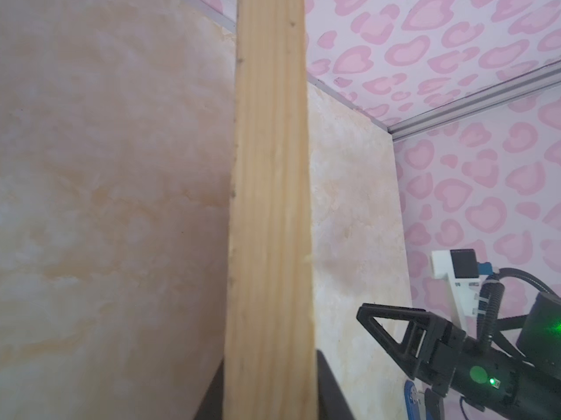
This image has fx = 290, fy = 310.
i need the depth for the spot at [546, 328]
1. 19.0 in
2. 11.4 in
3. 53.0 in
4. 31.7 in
2.

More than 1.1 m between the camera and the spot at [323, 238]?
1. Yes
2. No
2.

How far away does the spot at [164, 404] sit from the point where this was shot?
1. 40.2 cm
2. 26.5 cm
2.

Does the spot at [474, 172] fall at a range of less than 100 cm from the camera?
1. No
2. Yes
2.

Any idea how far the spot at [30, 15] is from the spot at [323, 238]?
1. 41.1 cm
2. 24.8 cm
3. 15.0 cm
1.

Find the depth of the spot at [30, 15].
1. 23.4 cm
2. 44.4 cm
1.

